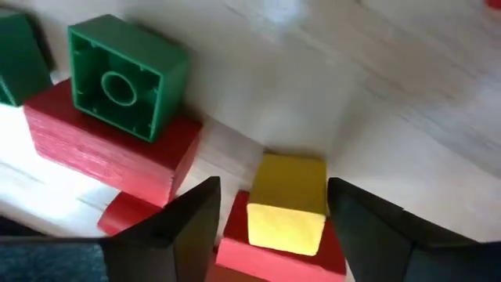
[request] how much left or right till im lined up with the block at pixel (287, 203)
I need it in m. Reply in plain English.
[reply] Should be 0.003 m right.
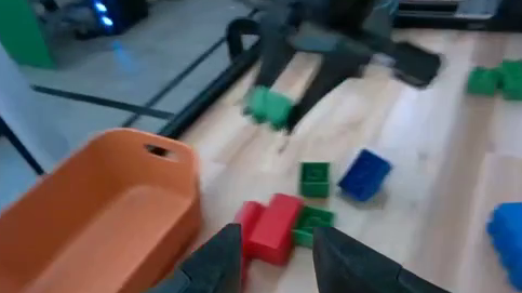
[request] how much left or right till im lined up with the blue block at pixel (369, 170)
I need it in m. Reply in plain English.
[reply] Should be 0.114 m right.
